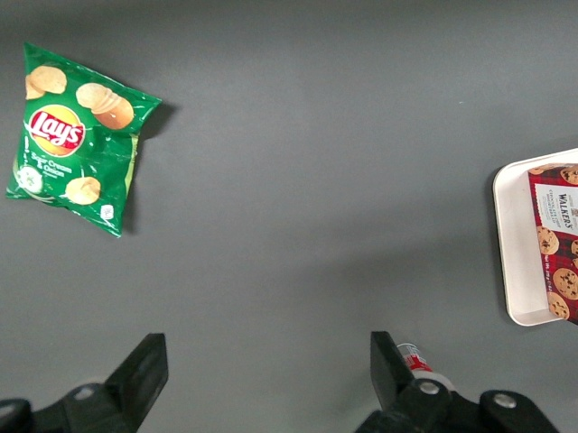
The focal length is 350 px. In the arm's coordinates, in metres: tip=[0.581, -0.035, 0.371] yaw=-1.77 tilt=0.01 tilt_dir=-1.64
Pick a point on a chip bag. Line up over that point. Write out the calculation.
Chip bag: pixel (77, 135)
Spot straight below the gripper: (279, 216)
Gap right in the picture ≈ -0.243 m
Gap up in the picture ≈ 0.115 m
Picture right, in the arm's axes = (cos(yaw), sin(yaw)) = (cos(-1.77), sin(-1.77)) = (-0.198, -0.980)
Picture up, in the arm's axes = (-sin(yaw), cos(yaw)) = (0.980, -0.198)
Move = gap right × picture right + gap up × picture up = -0.243 × (-0.198, -0.980) + 0.115 × (0.980, -0.198) = (0.161, 0.215) m
Goal = tip + move = (0.581, -0.035) + (0.161, 0.215) = (0.742, 0.180) m
Length of the move = √(0.161² + 0.215²) = 0.269 m
Lined up to begin with (within 0.02 m)? 0.269 ≥ 0.02, so no
